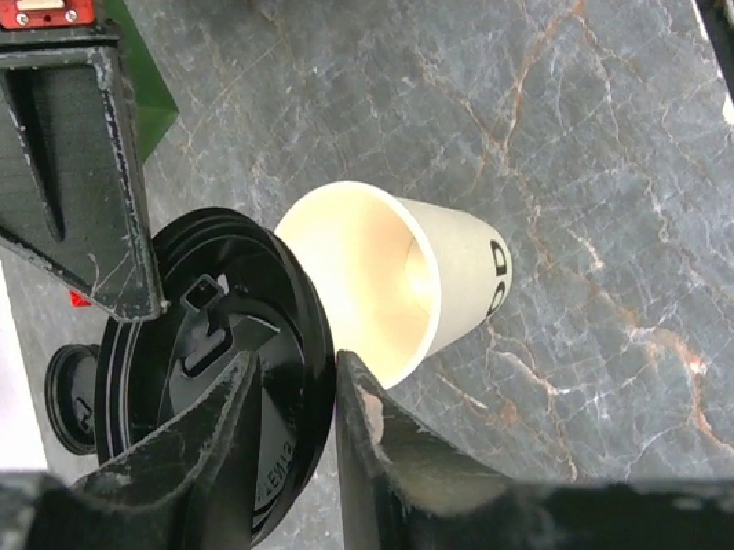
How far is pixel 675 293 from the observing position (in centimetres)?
28.0

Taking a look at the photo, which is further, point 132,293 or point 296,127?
point 296,127

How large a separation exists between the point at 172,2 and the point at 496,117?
287 mm

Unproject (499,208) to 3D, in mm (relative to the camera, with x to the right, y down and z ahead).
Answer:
(68, -35, 322)

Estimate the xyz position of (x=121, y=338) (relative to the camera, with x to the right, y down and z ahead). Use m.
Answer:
(-0.076, 0.020, 0.177)

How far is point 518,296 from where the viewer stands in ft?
1.052

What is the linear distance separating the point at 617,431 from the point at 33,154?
27.8cm

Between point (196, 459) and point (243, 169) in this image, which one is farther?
point (243, 169)

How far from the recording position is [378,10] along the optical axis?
35.3 cm

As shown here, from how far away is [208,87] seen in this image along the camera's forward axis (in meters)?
0.438

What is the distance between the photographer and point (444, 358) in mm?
348

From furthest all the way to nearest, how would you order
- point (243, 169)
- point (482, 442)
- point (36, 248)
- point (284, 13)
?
1. point (243, 169)
2. point (284, 13)
3. point (482, 442)
4. point (36, 248)

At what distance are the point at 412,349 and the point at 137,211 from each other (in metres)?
0.149

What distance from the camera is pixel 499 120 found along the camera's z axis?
0.318 meters

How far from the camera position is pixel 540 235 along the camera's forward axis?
312mm

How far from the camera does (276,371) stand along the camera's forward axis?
0.154 m

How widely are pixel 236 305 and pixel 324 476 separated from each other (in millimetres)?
270

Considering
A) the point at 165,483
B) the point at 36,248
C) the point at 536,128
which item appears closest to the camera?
the point at 165,483

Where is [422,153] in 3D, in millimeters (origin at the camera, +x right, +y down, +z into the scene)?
(30, -69, 344)

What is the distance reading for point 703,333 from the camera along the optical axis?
10.86 inches

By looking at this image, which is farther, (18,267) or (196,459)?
(18,267)

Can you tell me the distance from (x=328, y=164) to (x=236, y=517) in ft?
1.025

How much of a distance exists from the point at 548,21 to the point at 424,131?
0.267 feet
